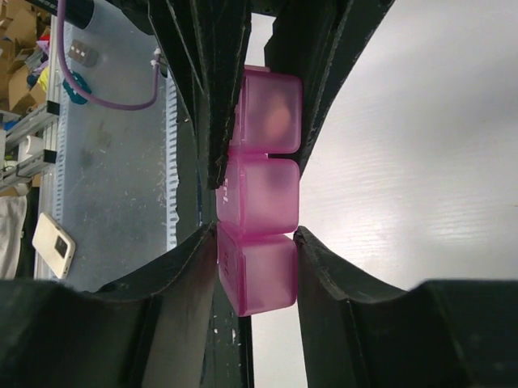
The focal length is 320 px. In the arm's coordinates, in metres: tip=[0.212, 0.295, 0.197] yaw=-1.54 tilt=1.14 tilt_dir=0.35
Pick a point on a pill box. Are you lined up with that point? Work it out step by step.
Pill box: pixel (259, 202)
Where the gripper would land if lowered vertically: (363, 240)
Error right in the image: about 0.028 m (measured in the arm's xy plane; from this camera angle, the point appears left of the landing spot)
Error up in the image: about 0.007 m
Image right, in the arm's axes = (cos(yaw), sin(yaw)) = (cos(-1.54), sin(-1.54)) = (0.031, -1.000)
Image up, in the arm's axes = (-sin(yaw), cos(yaw)) = (1.000, 0.031)
Move = error right * image right + error up * image up = 0.028 * (0.031, -1.000) + 0.007 * (1.000, 0.031) = (0.008, -0.028) m
Goal = tip + move = (0.212, 0.295) + (0.008, -0.028) = (0.220, 0.267) m
Distance to move = sqrt(0.008^2 + (-0.028)^2) = 0.029 m
Lined up (within 0.02 m)? 0.029 >= 0.02, so no
